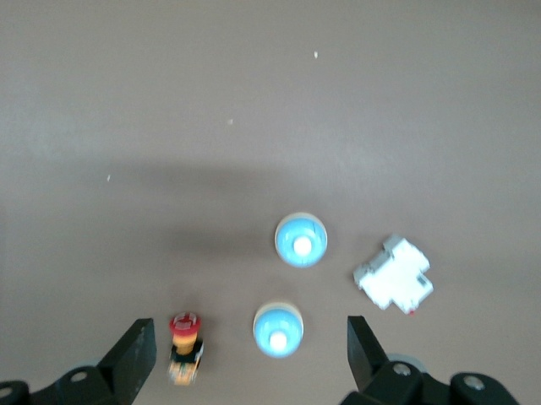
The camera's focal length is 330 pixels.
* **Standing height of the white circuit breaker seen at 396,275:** 3.7 cm
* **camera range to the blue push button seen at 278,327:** 38.7 cm
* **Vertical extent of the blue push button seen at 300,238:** 3.8 cm
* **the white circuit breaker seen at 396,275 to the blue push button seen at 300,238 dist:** 11.9 cm
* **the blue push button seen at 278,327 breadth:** 5.9 cm
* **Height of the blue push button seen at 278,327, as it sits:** 4.0 cm
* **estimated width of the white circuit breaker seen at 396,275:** 7.9 cm
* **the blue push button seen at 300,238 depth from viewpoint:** 37.4 cm
